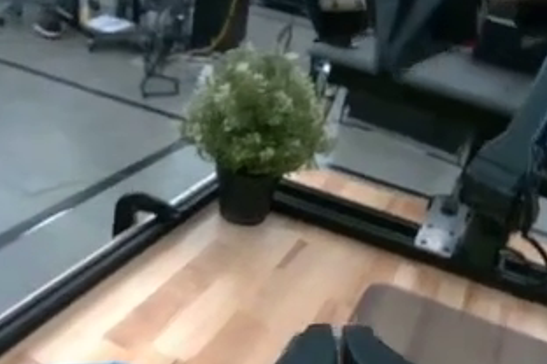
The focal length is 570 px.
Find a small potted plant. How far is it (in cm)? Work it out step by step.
Location: (253, 114)
Edge pixels: (222, 54), (280, 177)
Size in pixels = √((280 − 222)² + (177 − 54)²) = 136 px
True size ≈ 16.1 cm
Distance from the camera = focal length × true size / size in pixels = 570 × 16.1 / 136 = 67.5 cm
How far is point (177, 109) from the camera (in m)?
3.44
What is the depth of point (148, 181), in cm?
261.9
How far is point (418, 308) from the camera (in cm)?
57.5
